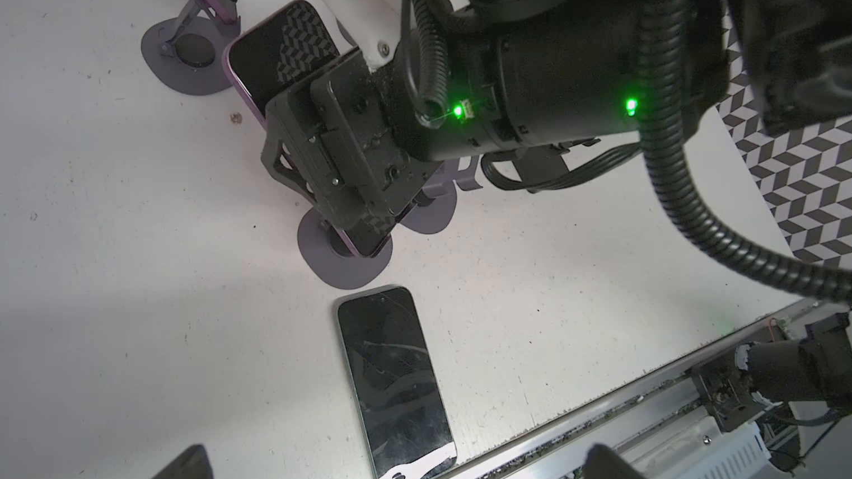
Left or right of the claw is the grey round-based stand at pixel (343, 270)? Tell me briefly.
Answer:
Hmm, left.
Operator question: is the phone at pixel (396, 384) to the gripper's left in this view?
Answer:
No.
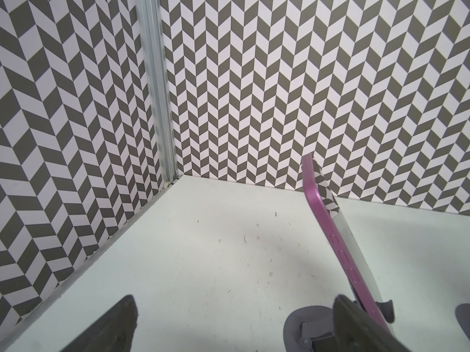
Left or right of the claw is the purple-edged phone? Tell me briefly.
Answer:
Hmm, right.
